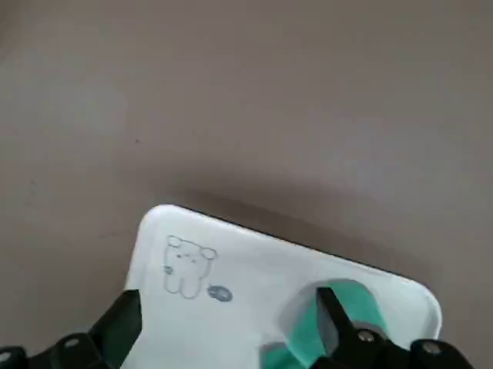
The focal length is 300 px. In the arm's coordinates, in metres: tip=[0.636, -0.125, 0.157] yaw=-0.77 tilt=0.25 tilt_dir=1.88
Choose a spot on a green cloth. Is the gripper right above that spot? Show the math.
Green cloth: at (303, 347)
Spot straight below the gripper: (272, 239)
Gap right in the picture ≈ 0.031 m
Gap up in the picture ≈ -0.091 m
Picture right, in the arm's axes = (cos(yaw), sin(yaw)) = (cos(-0.77), sin(-0.77)) = (0.718, -0.696)
Picture up, in the arm's axes = (-sin(yaw), cos(yaw)) = (0.696, 0.718)
Move = gap right * picture right + gap up * picture up = 0.031 * (0.718, -0.696) + (-0.091) * (0.696, 0.718) = (-0.041, -0.087) m
Goal = tip + move = (0.636, -0.125) + (-0.041, -0.087) = (0.595, -0.212) m
Length of the move = sqrt((-0.041)^2 + (-0.087)^2) = 0.096 m
Lined up (within 0.02 m)? 0.096 >= 0.02, so no
